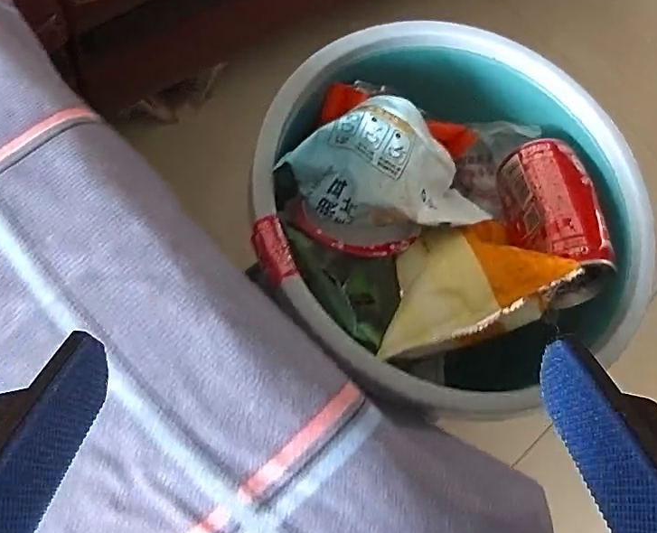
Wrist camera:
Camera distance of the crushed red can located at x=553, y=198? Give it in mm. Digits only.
300
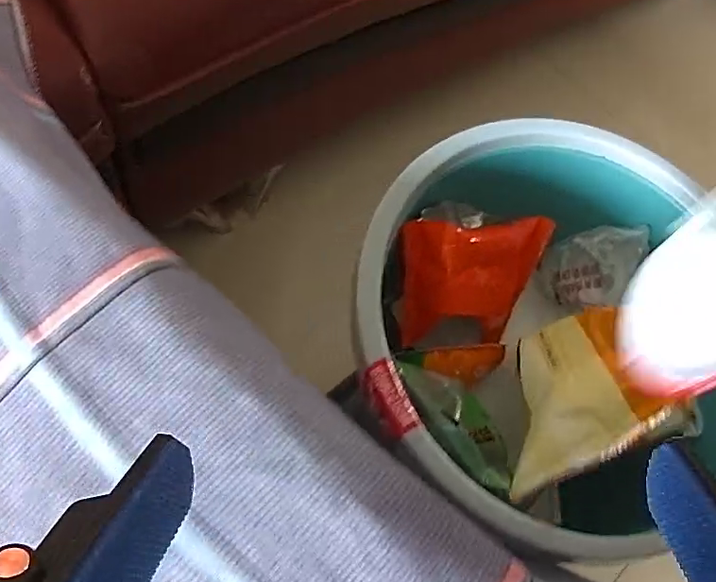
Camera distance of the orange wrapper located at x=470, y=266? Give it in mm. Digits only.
282
